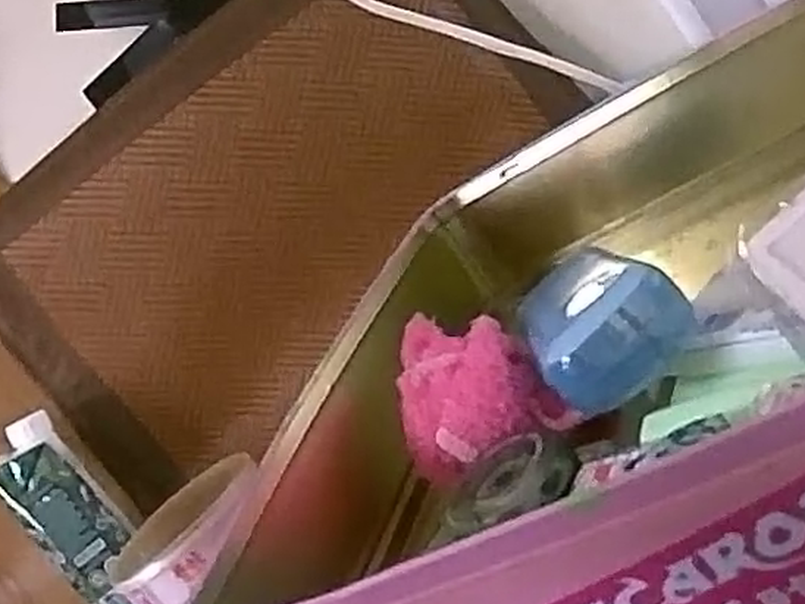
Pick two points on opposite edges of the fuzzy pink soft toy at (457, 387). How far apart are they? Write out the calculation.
Real size ≈ 5.2 cm
Edges: (401, 415), (527, 353)
Apparent size = sqrt((527 - 401)^2 + (415 - 353)^2) = 140 px
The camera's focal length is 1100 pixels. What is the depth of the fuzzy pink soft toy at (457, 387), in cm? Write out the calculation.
Depth = focal length * real size / apparent size = 1100 * 5.2 / 140 = 40.9 cm
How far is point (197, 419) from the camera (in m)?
0.681
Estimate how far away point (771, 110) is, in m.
0.478
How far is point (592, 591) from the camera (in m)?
0.244
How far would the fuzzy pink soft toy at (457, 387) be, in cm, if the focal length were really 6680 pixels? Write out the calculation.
Depth = focal length * real size / apparent size = 6680 * 5.2 / 140 = 248.1 cm
